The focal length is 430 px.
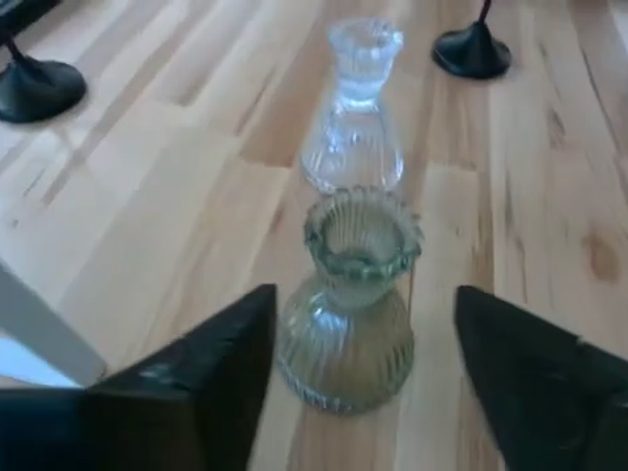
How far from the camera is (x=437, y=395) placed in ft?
0.647

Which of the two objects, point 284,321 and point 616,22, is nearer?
point 284,321

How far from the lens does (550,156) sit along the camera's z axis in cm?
30.1

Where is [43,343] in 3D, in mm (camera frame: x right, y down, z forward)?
(-99, 40, 158)

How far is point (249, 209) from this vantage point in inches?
10.43

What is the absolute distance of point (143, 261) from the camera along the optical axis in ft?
0.791

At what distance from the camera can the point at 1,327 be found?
0.456ft

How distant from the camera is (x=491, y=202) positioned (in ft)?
0.895

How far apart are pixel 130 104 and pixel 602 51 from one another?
1.404 ft

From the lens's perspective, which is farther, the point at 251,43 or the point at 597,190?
the point at 251,43

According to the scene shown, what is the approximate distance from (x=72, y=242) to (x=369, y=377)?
0.606ft

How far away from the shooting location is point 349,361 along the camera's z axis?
179mm

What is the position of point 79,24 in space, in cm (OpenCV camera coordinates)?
(-21.7, -19.6, 39.9)

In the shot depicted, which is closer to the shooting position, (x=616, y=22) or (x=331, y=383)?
(x=331, y=383)

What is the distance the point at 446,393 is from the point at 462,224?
0.107 m

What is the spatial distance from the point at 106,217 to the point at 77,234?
18 mm

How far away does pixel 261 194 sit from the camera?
27.4cm
